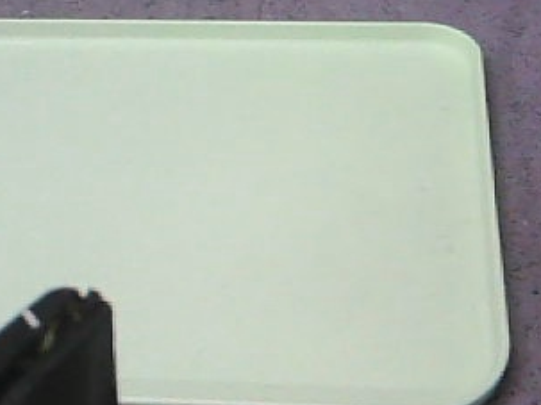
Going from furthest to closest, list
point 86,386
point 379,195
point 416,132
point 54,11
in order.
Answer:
point 54,11, point 416,132, point 379,195, point 86,386

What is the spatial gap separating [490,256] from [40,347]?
30.3cm

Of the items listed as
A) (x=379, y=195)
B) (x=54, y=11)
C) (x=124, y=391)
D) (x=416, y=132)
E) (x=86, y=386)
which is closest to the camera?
(x=86, y=386)

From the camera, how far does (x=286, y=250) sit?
1.307ft

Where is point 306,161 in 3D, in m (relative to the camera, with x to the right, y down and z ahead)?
(0.018, -0.020, 0.440)

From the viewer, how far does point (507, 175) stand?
424 mm

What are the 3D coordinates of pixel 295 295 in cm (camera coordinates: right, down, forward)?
(1.1, 3.9, 37.9)

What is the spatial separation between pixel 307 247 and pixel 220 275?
0.040m

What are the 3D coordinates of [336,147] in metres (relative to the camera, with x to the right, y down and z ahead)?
(0.034, -0.028, 0.446)

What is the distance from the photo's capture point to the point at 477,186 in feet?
1.366

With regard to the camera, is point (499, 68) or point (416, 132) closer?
point (416, 132)

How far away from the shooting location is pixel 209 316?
37.5cm

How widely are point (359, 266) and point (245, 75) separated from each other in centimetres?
15.9

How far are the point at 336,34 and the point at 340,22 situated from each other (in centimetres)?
3.0

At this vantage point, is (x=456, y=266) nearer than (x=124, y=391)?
No

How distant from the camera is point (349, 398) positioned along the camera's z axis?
339mm

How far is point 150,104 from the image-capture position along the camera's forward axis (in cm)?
48.2

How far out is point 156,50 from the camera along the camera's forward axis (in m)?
0.525

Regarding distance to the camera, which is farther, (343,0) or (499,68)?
(343,0)

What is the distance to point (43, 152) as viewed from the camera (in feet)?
1.514

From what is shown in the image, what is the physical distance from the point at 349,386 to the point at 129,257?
119mm

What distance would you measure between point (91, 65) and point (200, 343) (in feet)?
0.720

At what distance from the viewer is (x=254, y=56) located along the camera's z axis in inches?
20.19
